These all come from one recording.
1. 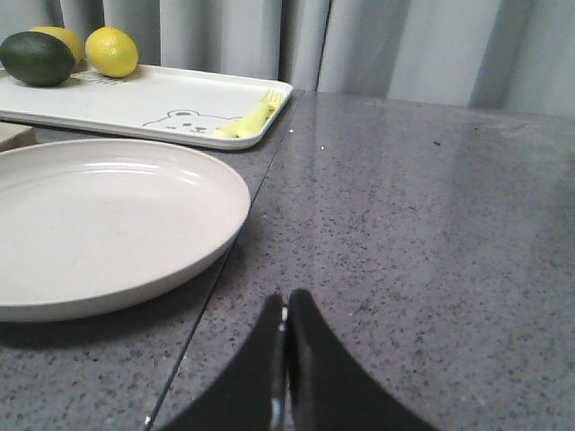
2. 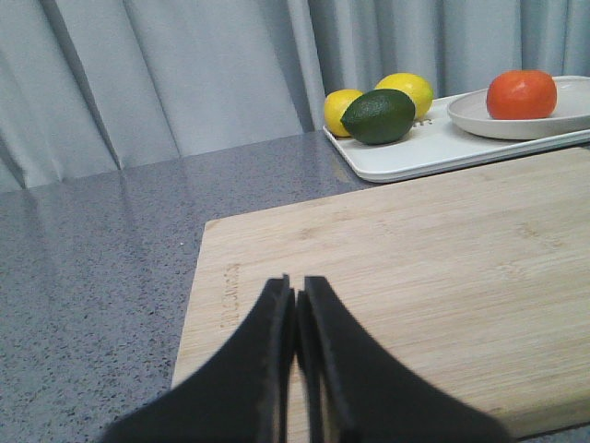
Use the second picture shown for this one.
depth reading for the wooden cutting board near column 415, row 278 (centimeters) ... 25.0
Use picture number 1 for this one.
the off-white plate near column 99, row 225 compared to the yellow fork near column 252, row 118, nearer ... off-white plate
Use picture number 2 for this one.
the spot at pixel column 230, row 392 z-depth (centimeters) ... 6.7
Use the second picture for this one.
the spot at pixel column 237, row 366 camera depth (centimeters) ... 7.5
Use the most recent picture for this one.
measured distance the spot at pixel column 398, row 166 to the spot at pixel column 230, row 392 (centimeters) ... 41.6
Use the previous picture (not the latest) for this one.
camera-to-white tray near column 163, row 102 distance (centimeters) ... 54.4
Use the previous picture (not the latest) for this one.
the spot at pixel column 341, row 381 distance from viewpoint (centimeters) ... 7.3
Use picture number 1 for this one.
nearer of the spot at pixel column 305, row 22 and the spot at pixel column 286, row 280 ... spot at pixel column 286, row 280
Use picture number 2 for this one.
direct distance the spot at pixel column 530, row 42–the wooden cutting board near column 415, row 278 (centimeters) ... 62.3
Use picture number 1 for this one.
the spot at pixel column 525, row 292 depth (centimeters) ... 26.0
